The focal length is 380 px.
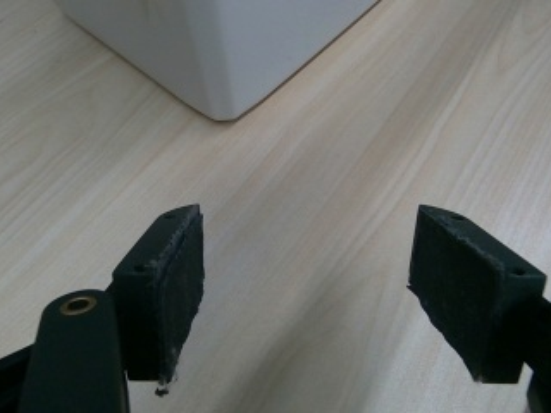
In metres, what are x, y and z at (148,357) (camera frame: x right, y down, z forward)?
(-0.024, 0.028, 0.070)

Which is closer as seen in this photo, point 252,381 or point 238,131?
point 252,381

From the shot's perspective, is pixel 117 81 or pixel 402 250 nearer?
pixel 402 250

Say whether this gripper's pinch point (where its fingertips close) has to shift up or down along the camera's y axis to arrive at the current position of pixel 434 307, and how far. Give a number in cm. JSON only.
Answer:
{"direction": "down", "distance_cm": 1.7}

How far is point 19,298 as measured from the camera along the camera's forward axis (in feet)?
0.52

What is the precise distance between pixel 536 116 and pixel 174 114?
195mm

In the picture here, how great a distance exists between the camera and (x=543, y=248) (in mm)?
166

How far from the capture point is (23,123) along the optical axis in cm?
20.0

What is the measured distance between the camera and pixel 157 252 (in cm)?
7.5

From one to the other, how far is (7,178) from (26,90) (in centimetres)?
5.8

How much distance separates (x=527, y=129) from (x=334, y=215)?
117 millimetres

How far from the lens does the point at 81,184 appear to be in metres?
0.18

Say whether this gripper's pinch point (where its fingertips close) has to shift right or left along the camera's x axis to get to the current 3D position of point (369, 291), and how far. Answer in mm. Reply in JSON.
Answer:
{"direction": "right", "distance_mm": 30}

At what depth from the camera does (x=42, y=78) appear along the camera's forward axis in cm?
21.4

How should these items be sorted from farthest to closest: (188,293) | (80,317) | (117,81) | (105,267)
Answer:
1. (117,81)
2. (105,267)
3. (188,293)
4. (80,317)

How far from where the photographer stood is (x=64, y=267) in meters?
0.17

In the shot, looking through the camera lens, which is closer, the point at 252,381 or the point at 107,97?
the point at 252,381

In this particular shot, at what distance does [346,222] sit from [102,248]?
0.11m

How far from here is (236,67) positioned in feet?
0.53

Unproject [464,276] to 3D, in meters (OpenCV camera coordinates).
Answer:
(0.040, 0.015, 0.079)

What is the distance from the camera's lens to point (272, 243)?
169 mm

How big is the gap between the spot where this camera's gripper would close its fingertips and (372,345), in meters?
0.07

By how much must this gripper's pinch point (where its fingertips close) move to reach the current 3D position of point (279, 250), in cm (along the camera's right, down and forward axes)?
(-0.8, 1.2, 5.3)

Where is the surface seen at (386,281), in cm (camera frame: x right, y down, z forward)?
(4.8, 3.2, 16.0)

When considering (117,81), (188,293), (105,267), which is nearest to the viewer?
(188,293)

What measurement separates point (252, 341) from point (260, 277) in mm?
26

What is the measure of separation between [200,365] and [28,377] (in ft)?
0.34
